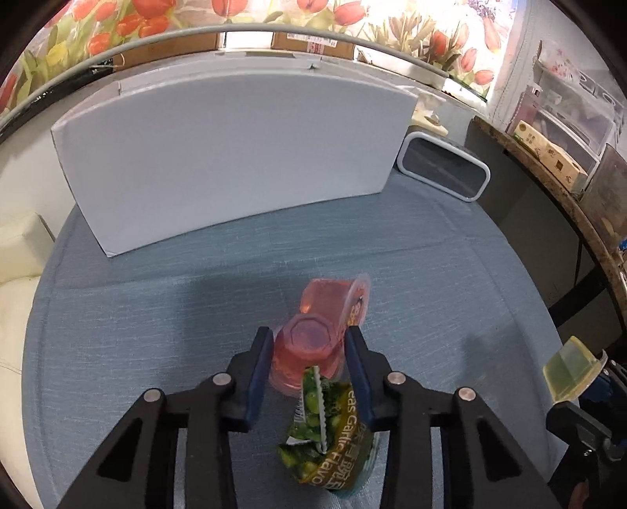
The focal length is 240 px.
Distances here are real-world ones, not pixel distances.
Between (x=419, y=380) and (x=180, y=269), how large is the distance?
0.589ft

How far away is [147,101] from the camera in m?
0.08

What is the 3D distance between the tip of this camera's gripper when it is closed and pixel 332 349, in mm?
23

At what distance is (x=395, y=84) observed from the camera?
1.246ft

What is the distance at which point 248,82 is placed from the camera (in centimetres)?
10.5

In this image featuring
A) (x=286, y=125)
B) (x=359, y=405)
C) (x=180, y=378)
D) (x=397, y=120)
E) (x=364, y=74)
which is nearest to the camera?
(x=359, y=405)

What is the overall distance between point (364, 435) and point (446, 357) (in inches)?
3.89

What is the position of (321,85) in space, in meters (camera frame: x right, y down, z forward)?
(0.009, -0.123, 0.125)

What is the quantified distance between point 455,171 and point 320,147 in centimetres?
21.7

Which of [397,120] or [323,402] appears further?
[397,120]

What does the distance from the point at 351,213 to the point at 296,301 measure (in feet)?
0.36

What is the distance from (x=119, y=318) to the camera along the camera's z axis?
122 millimetres

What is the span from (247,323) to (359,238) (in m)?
0.12

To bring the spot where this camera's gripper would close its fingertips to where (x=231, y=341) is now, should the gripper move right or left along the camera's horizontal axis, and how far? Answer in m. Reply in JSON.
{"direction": "left", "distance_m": 0.045}

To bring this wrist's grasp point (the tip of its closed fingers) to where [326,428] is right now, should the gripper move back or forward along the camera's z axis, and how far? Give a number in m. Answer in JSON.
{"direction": "back", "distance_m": 0.045}

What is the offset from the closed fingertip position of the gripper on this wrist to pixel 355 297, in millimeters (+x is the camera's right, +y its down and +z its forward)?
(26, -20, 1)

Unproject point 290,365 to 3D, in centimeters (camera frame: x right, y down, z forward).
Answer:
(-0.9, 4.5, 10.9)

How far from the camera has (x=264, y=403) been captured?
11.4 centimetres

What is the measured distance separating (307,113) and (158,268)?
0.15 m

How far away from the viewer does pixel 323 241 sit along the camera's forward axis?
0.19 meters

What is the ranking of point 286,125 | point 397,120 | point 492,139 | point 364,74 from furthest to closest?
point 492,139
point 364,74
point 397,120
point 286,125

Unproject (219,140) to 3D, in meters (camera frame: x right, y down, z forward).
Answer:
(-0.056, -0.082, 0.129)

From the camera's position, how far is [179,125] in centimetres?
10.7

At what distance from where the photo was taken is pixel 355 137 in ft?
0.57

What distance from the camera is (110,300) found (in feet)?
0.42

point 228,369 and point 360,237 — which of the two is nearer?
point 228,369
